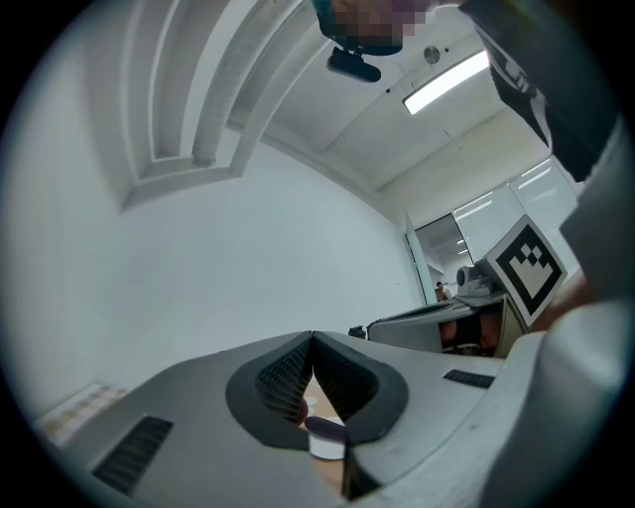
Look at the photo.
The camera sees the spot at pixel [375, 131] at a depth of 202 cm.
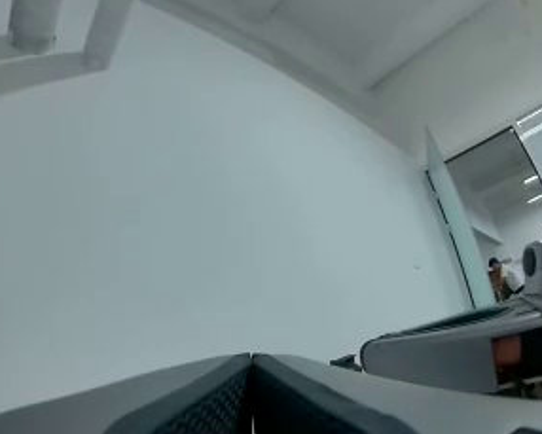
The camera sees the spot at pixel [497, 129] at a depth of 234 cm.
